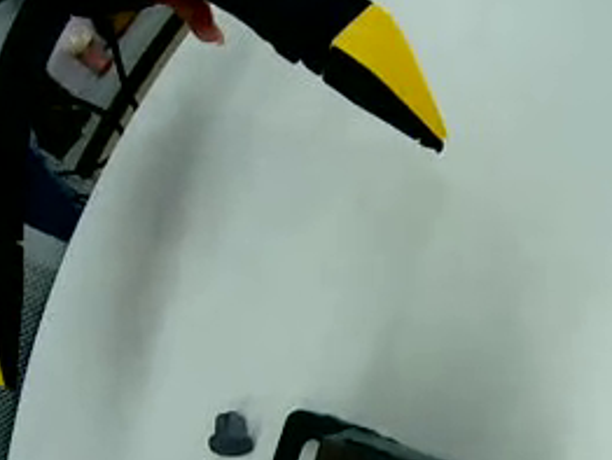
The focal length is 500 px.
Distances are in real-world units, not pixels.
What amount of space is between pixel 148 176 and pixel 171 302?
0.084 metres

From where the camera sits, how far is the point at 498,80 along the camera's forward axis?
0.227 m

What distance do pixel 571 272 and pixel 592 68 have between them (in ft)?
0.378

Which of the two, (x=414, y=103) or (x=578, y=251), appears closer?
(x=414, y=103)

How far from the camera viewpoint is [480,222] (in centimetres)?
19.9

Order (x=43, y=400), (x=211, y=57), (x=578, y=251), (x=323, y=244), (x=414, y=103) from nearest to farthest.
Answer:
(x=414, y=103), (x=578, y=251), (x=323, y=244), (x=43, y=400), (x=211, y=57)

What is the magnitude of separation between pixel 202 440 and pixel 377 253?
0.370 ft

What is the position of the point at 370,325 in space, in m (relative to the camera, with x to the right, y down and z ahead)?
(0.026, 0.039, 0.197)

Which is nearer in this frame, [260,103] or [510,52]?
[510,52]

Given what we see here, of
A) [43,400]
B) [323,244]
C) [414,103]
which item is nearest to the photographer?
[414,103]

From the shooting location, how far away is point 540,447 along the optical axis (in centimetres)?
15.4

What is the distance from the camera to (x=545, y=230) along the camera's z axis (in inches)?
7.39

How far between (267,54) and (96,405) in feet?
0.704

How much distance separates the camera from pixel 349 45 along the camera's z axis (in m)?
0.141

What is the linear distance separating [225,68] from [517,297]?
0.718 feet

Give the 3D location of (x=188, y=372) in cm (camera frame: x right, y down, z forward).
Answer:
(-5.6, 6.2, 22.0)

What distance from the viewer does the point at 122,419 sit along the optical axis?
8.84 inches

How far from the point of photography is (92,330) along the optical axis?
0.832 feet

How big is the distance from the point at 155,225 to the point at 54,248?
8.8 centimetres

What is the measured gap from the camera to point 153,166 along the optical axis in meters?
0.282

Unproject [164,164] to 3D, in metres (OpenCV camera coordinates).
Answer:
(-0.082, -0.041, 0.279)

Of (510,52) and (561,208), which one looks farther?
(510,52)

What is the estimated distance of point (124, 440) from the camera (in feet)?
0.720
